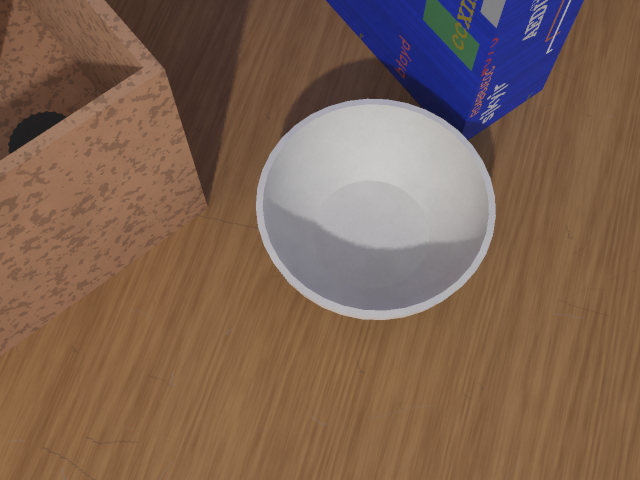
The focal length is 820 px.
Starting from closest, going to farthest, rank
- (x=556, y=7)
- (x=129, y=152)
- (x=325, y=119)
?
(x=129, y=152)
(x=556, y=7)
(x=325, y=119)

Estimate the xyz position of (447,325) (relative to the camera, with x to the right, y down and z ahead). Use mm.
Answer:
(59, 39, 377)

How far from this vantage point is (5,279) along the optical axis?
324 mm

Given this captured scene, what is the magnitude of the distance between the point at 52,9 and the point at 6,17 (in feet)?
0.247

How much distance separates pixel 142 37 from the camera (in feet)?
1.432

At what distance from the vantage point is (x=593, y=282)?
0.385 meters

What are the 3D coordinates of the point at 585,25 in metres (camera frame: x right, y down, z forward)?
(0.142, -0.115, 0.439)

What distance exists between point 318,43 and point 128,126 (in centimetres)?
16.4

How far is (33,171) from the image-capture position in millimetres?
282

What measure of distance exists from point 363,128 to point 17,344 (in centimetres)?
18.8

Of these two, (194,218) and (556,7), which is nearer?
(556,7)

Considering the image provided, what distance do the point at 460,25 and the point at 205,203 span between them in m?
0.144

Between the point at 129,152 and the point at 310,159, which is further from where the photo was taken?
the point at 310,159

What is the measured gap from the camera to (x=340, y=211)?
394 millimetres

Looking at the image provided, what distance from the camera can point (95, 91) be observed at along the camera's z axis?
0.420m

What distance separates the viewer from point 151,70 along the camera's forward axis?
0.288 m

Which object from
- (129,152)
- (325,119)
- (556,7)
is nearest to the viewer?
(129,152)

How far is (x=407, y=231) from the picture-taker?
0.390 meters

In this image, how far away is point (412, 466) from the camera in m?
0.354

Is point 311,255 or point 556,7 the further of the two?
point 311,255

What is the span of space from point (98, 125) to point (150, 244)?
10.9cm

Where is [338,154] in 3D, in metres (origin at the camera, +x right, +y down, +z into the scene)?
(0.009, -0.041, 0.393)

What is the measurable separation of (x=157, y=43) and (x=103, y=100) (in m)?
0.162
